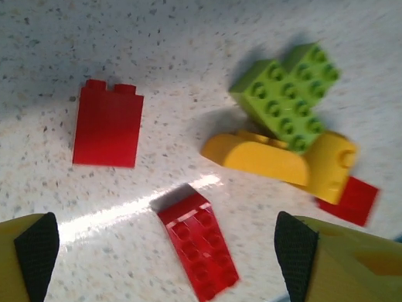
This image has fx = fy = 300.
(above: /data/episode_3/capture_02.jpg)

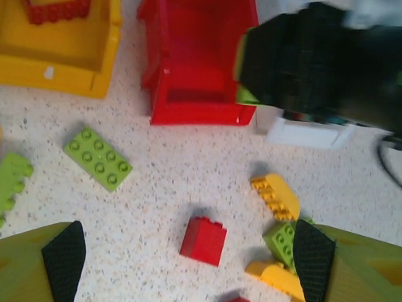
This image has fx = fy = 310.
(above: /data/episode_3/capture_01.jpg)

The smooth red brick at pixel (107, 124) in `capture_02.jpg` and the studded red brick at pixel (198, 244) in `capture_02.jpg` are 0.098 m apart.
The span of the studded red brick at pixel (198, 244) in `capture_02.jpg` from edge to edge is 0.031 m.
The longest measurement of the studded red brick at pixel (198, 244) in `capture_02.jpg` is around 0.065 m.
